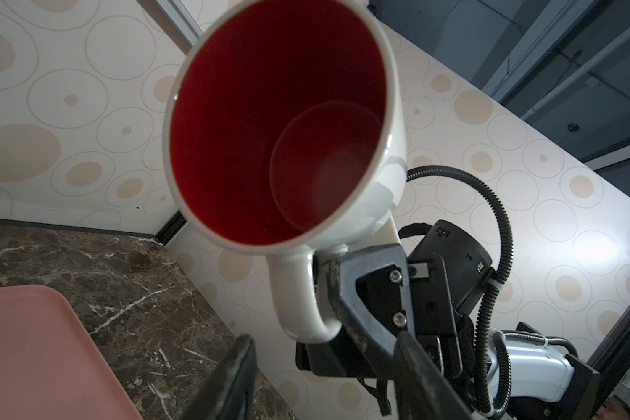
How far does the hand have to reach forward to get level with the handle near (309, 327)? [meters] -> approx. 0.006 m
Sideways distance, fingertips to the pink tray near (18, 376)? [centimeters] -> left by 33.2 cm
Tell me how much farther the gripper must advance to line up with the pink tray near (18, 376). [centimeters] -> approx. 13.2 cm
